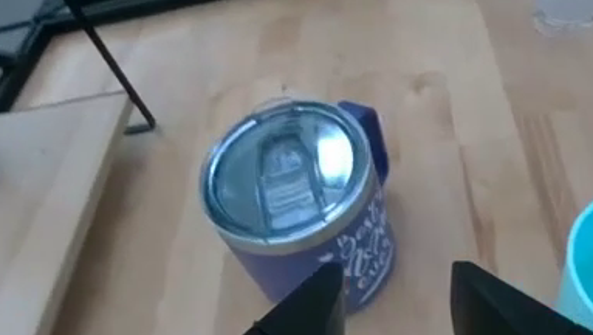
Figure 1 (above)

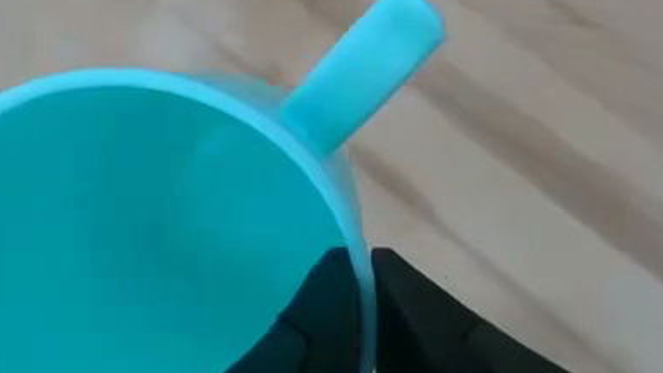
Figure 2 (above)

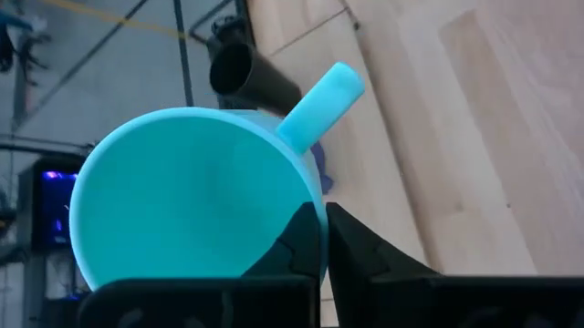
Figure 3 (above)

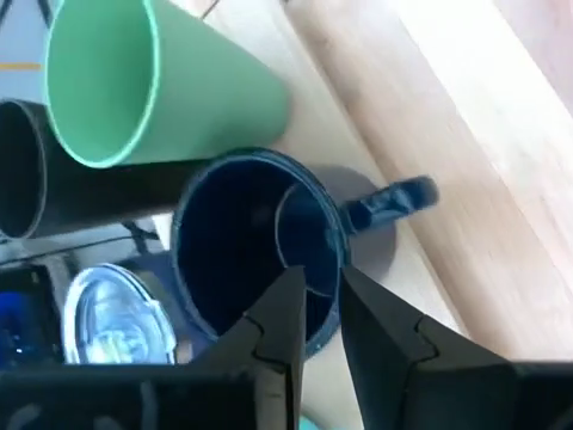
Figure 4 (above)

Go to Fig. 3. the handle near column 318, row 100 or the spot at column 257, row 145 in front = the handle near column 318, row 100
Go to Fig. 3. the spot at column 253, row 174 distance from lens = 14.2 cm
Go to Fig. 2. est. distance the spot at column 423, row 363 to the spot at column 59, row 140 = 8.8 cm
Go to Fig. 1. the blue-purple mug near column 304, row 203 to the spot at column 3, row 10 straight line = 331.4 cm
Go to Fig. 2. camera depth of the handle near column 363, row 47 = 9.9 cm
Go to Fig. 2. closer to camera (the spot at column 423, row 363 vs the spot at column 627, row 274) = the spot at column 423, row 363
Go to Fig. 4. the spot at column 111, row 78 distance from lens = 19.8 cm
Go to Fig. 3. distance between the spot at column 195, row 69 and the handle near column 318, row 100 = 210.3 cm
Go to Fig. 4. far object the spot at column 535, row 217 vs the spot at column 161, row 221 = the spot at column 161, row 221
